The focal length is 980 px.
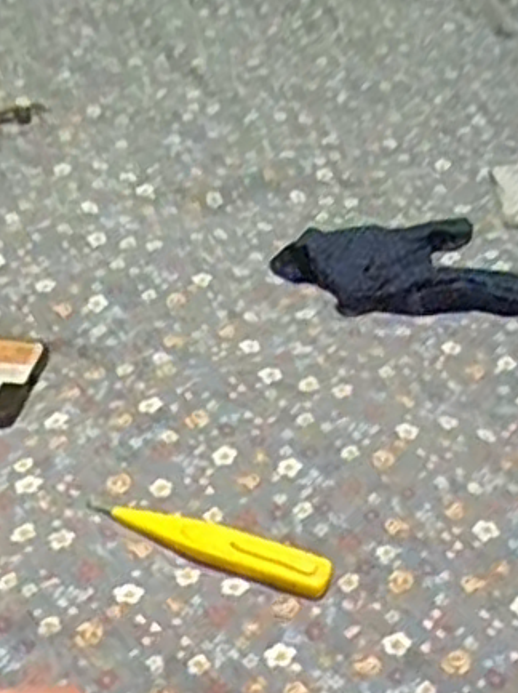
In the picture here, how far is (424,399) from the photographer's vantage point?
22.18 inches

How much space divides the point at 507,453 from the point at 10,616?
0.28 meters

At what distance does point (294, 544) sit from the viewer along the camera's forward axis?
469mm

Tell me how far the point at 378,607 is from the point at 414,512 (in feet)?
0.20

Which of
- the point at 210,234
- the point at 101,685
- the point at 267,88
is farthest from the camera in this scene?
the point at 267,88

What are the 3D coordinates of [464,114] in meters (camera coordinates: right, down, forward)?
(0.177, -0.198, 0.864)

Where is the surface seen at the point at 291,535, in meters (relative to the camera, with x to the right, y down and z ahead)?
(0.016, 0.094, 0.481)

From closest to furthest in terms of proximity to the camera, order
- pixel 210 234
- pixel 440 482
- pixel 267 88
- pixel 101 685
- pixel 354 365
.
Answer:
1. pixel 101 685
2. pixel 440 482
3. pixel 354 365
4. pixel 210 234
5. pixel 267 88

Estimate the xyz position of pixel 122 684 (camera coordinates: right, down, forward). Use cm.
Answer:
(-6.0, 14.8, 41.9)

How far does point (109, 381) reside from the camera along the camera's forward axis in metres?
0.57

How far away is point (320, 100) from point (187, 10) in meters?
0.26

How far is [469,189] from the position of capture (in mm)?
771

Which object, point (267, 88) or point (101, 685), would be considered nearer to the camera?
point (101, 685)

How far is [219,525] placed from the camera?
1.561ft

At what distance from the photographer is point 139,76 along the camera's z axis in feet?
3.13

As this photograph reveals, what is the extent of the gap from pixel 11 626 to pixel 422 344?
0.30m

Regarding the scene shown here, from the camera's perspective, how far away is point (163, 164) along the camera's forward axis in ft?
2.59

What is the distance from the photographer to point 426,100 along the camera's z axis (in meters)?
0.90

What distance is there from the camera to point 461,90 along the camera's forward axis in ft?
2.94

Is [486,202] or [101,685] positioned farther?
[486,202]

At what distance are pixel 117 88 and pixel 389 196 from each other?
0.31 meters

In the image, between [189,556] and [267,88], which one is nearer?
[189,556]

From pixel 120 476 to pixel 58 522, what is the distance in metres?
0.04
